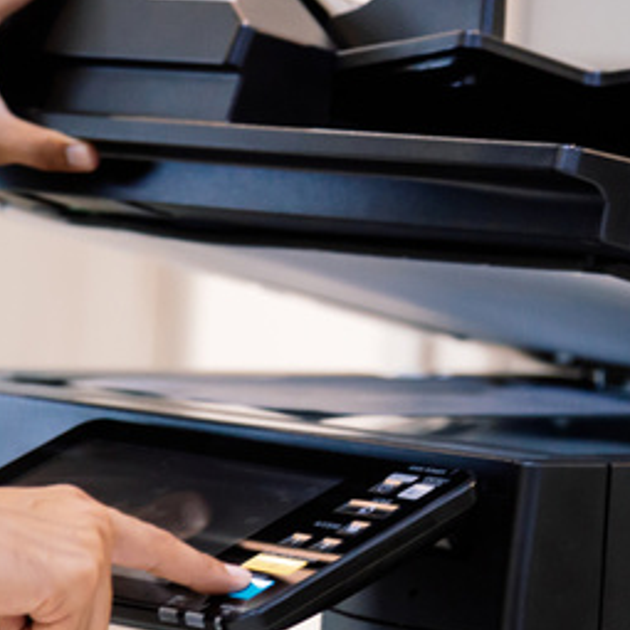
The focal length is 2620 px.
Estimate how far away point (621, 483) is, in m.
1.235
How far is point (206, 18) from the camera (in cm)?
140.3
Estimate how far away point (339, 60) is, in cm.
142.3
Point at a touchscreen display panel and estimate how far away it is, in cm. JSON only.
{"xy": [181, 487], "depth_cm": 130.9}
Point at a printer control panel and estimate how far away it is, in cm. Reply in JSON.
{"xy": [250, 515], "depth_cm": 125.6}
